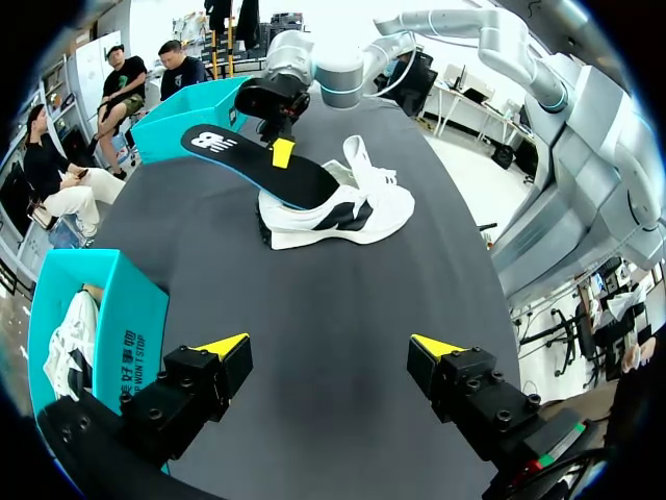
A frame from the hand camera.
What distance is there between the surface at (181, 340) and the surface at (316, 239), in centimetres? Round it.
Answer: 28 centimetres.
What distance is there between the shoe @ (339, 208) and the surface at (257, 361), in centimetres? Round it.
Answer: 25 centimetres.
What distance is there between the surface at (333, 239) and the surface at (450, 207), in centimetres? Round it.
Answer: 32 centimetres.
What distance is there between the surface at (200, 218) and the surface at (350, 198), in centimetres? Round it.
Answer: 29 centimetres.
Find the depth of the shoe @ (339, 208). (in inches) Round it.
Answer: 13 inches.
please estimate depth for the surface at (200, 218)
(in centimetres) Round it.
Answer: 37 centimetres.
